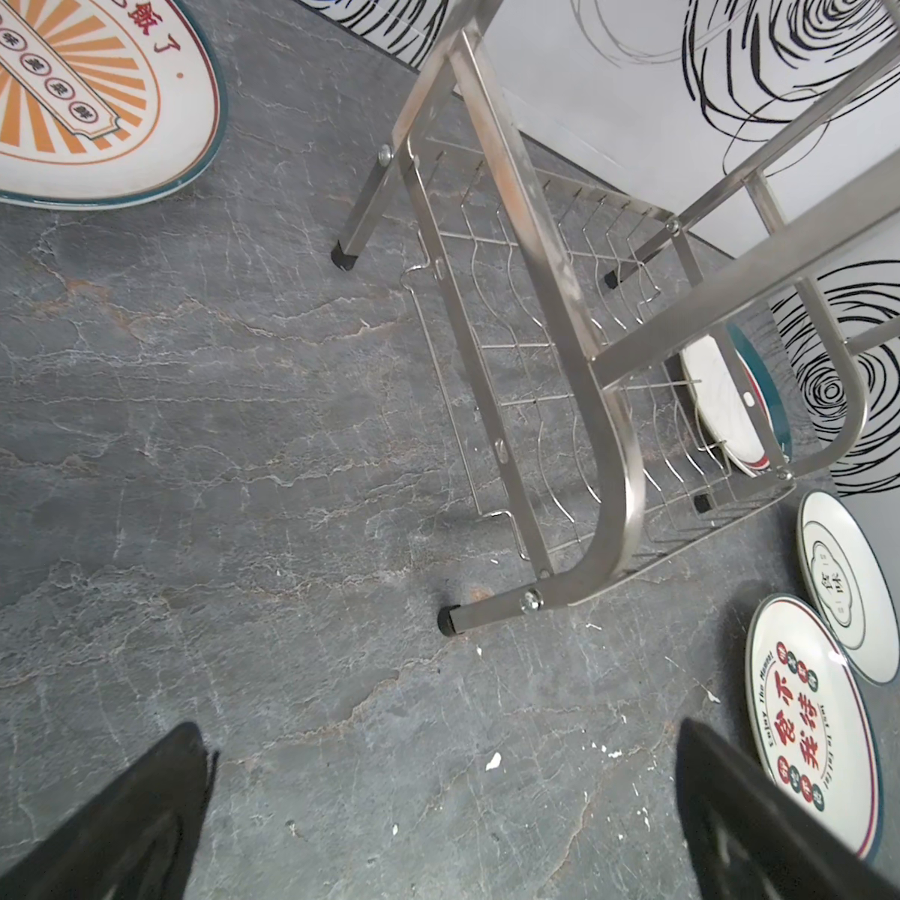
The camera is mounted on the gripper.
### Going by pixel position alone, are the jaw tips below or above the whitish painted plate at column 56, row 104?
below

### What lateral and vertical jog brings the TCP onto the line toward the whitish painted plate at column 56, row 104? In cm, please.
left: 19.7, up: 12.3

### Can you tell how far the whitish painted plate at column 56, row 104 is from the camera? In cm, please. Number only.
26.1

